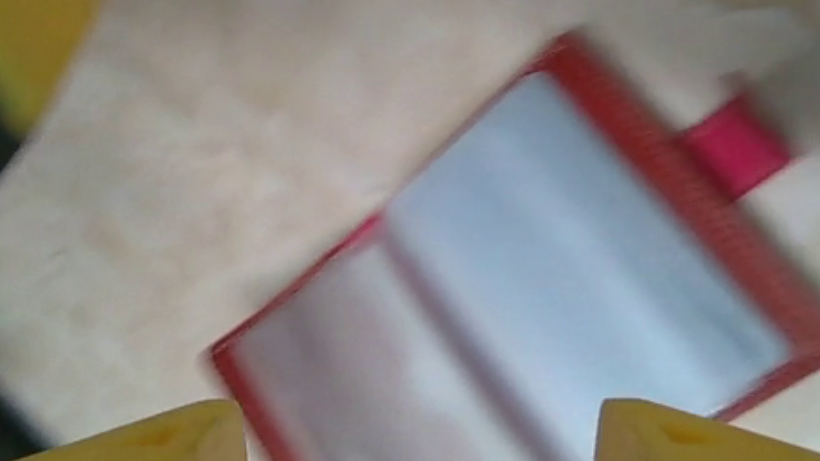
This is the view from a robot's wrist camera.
How far left/right must the TCP travel to sit in line with the card holder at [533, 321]? No need to be exact.
Answer: The lateral offset of the card holder from the gripper fingertips is 3 cm right.
Compute the depth of the card holder in camera coordinates. No need to be exact.
Answer: The card holder has a depth from the camera of 21 cm.
